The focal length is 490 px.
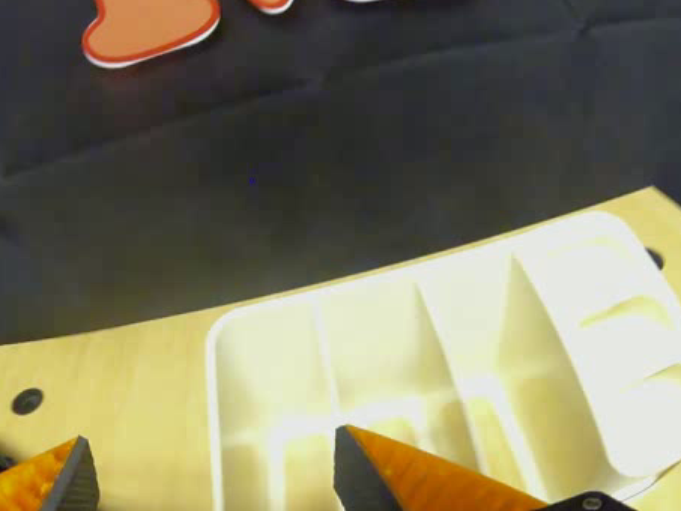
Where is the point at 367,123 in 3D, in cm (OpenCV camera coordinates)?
(3.1, -14.0, 44.7)

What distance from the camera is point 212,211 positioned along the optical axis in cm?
49.2

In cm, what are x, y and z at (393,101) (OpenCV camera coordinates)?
(5.7, -16.0, 43.3)

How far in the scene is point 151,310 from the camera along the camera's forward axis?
61.0 cm

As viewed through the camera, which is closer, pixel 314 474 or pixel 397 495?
pixel 397 495

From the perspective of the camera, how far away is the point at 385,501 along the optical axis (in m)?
0.109

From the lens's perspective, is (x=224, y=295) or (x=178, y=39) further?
(x=224, y=295)

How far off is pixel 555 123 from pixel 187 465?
0.579 meters

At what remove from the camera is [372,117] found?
1.453 feet

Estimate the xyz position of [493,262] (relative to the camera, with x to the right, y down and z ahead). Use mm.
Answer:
(130, 7, 391)

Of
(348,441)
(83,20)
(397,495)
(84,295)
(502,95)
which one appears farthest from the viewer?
(84,295)

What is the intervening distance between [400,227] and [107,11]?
414 millimetres

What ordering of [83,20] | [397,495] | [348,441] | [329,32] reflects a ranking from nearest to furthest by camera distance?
[397,495]
[348,441]
[83,20]
[329,32]

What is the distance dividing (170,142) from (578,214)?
1.784 ft

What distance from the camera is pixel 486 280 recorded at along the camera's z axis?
0.399 meters

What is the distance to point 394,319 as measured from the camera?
0.402 metres

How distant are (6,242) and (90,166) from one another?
0.178 meters

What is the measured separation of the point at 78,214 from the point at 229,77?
235 mm

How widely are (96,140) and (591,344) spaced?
0.462 meters

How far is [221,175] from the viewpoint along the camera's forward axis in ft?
1.496

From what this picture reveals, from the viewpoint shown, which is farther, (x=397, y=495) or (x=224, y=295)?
(x=224, y=295)

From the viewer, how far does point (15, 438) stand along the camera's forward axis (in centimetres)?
47.4

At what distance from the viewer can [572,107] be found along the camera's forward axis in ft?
1.598
